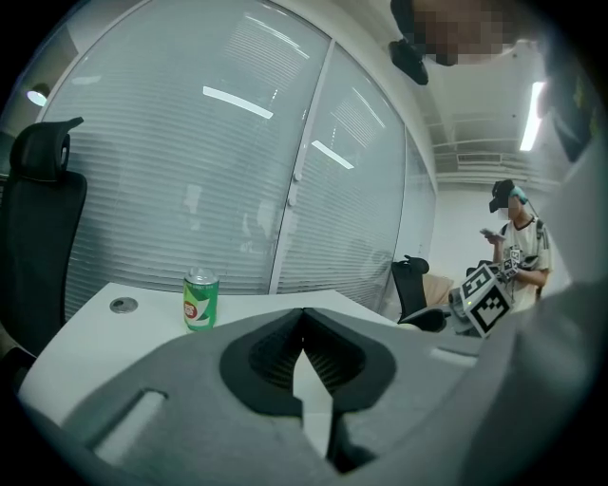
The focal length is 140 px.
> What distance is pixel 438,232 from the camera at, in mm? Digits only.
2357
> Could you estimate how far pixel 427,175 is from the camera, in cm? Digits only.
174.0
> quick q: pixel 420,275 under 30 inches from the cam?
no
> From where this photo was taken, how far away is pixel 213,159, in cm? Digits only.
34.5
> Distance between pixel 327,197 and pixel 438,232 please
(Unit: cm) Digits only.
321.7
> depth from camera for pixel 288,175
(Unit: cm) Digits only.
48.8
